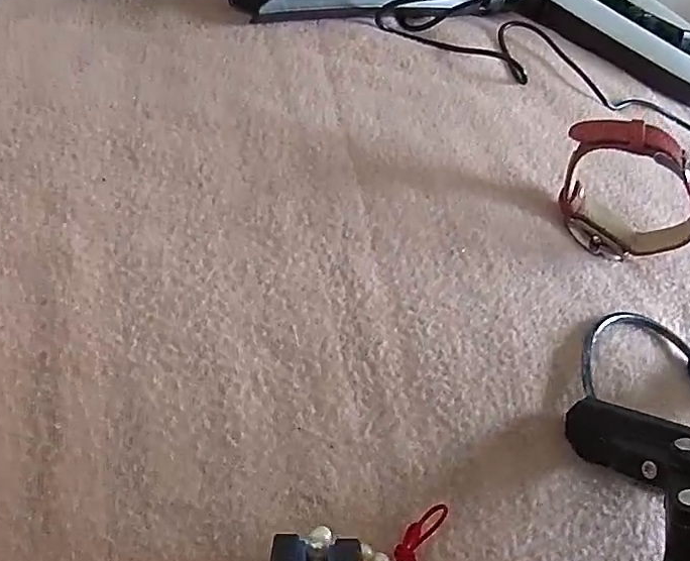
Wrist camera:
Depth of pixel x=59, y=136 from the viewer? 8 in
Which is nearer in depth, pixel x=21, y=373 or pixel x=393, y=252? pixel x=21, y=373
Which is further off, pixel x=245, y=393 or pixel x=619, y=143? pixel x=619, y=143
